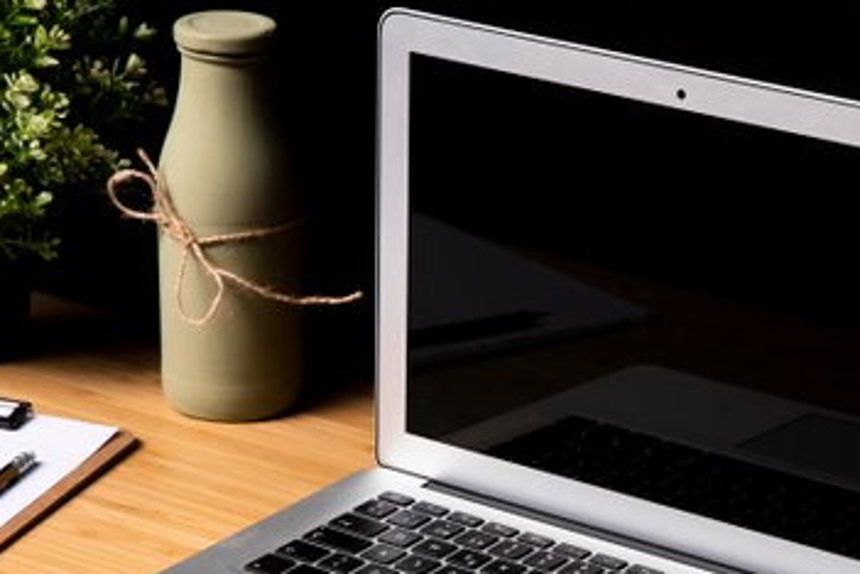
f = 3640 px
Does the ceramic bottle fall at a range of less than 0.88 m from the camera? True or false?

False.

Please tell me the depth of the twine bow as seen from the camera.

1.77 m.

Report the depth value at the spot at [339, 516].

1.71 m.

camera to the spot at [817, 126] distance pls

1.56 m.

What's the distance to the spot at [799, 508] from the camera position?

1.62 m.

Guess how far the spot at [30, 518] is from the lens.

1.71 m.

